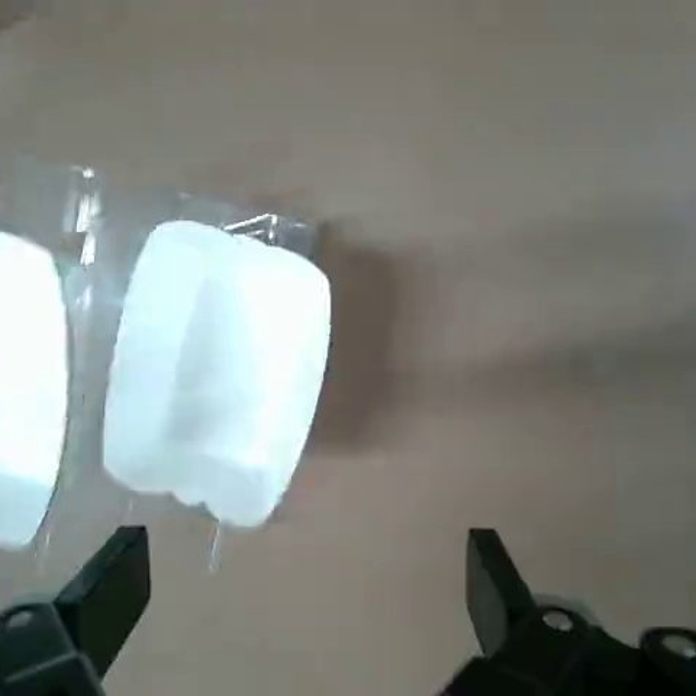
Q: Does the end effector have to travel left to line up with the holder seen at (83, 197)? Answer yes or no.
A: Yes.
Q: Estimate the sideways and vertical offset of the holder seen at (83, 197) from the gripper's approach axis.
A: 192 mm left, then 136 mm up.
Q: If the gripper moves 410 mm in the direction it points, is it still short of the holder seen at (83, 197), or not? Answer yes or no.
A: No.
